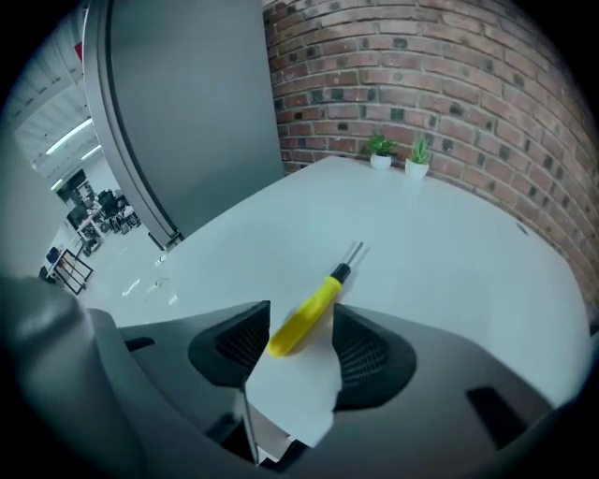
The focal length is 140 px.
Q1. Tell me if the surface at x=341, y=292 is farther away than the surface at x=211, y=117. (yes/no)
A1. no

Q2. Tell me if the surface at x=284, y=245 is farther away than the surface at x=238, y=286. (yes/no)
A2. yes

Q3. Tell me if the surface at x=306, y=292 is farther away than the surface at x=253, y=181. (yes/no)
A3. no

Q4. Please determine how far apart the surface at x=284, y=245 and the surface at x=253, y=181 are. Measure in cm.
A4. around 40.2 centimeters

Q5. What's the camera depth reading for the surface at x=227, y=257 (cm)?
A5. around 17.5 centimeters

